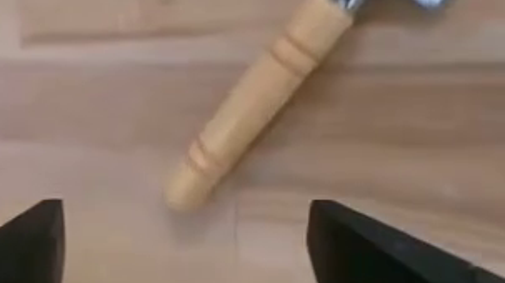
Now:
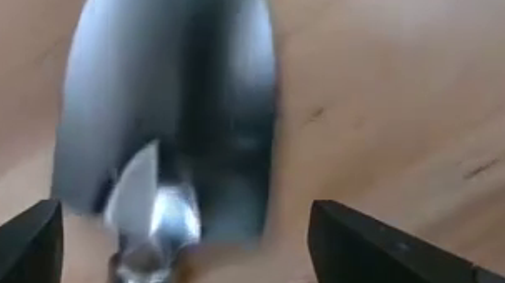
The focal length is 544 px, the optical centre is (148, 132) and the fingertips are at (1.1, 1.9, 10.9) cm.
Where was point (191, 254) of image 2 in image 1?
out of view
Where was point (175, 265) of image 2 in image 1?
[363, 1]
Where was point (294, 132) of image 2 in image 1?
out of view
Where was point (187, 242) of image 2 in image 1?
out of view
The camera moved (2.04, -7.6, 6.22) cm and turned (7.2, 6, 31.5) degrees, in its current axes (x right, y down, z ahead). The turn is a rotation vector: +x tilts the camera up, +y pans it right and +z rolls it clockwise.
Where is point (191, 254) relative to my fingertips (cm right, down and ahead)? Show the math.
Match in image 1: out of view, so can't triangulate
Depth by eye ≈ 12.7 cm
Right of the camera = (x - centre x) * depth / focal length = (191 - 148) * 12.7 / 544 = 1.0 cm
Down from the camera = (y - centre y) * depth / focal length = (254 - 132) * 12.7 / 544 = 2.8 cm
From the fingertips = (right, down, depth) - fingertips = (1.0, 2.8, 12.7) - (1.1, 1.9, 10.9) = (-0.1, 0.9, 1.8) cm
Between the fingers? maybe
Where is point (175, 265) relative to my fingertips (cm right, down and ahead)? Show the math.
Match in image 1: (363, 1)
Lens distortion: small
With the camera's turn undone = (363, 1) rotated by (-7.2, -6, -31.5) degrees = (221, -1)
Disparity in y = -1 - 265 = -266 px
Pixels from centre = -1 - 132 = -133 px
Depth = (focal length * move down - pixels from centre * move ahead) / disparity = (544 * (-7.6) - (-133) * 6.22) / (-266) = (-4134.4 - (-827.26)) / (-266) = -3307.14 / (-266) = 12.4 cm
Right of the camera = (x - centre x) * depth / focal length = (175 - 148) * 12.4 / 544 = 0.6 cm
Down from the camera = (y - centre y) * depth / focal length = (265 - 132) * 12.4 / 544 = 3.0 cm
From the fingertips = (right, down, depth) - fingertips = (0.6, 3.0, 12.4) - (1.1, 1.9, 10.9) = (-0.5, 1.1, 1.5) cm
Between the fingers? maybe
